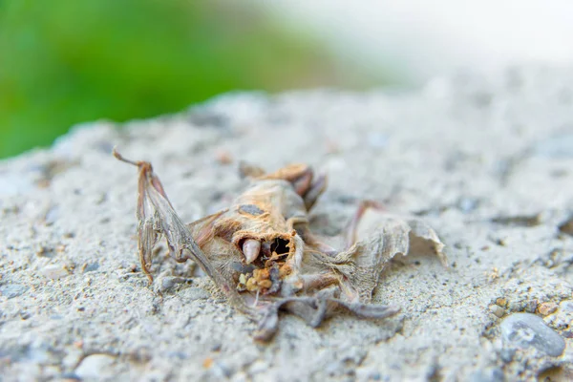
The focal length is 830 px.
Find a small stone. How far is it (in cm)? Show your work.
Location: (531, 334)
Edge pixels: (501, 322), (564, 348)
Span in the image = √((564 - 501)² + (348 - 322)²) = 68 px
Actual span ≈ 1.3 cm
Distance from the camera = focal length × actual span / span in the image = 830 × 1.3 / 68 = 15.9 cm
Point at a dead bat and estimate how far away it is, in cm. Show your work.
Location: (279, 246)
Edge pixels: (138, 223), (445, 264)
Span in the image = √((445 - 138)² + (264 - 223)²) = 310 px
Actual span ≈ 6.0 cm
Distance from the camera = focal length × actual span / span in the image = 830 × 6.0 / 310 = 16.1 cm
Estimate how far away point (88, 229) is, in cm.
18.3
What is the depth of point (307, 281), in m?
0.15
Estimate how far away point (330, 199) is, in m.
0.21
